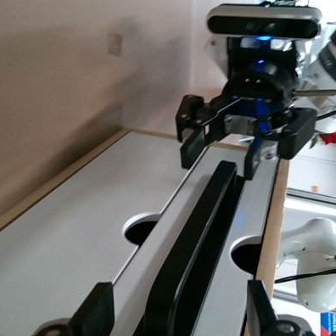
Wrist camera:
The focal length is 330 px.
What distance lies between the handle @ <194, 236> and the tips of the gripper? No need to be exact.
43 mm.
